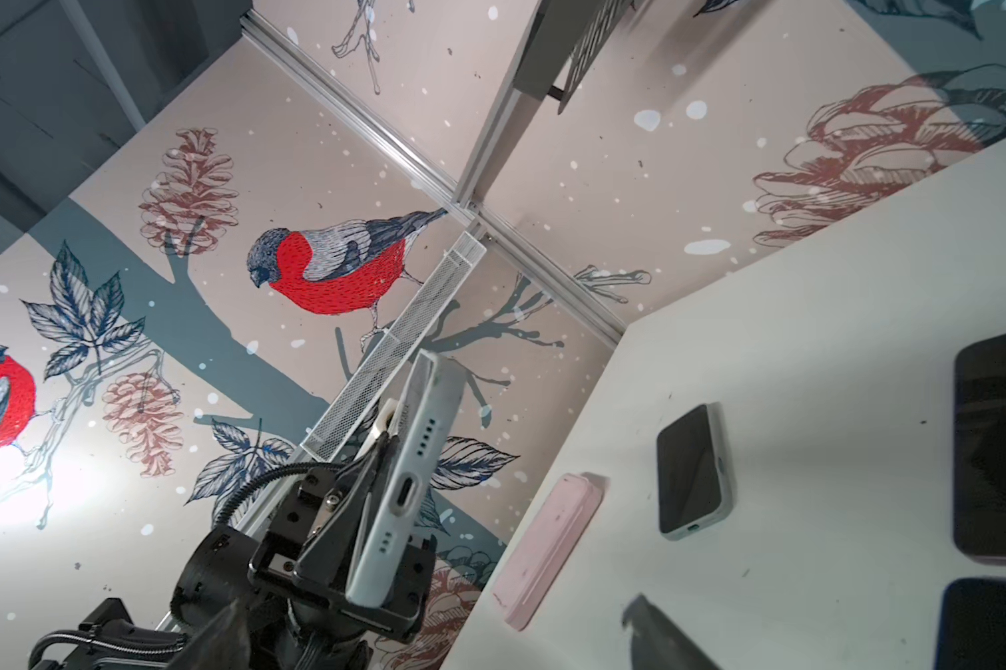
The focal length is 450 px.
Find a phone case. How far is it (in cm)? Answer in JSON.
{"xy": [537, 558], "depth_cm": 58.6}
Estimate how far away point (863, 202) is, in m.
0.511
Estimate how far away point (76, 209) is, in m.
0.772
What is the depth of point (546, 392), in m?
0.900
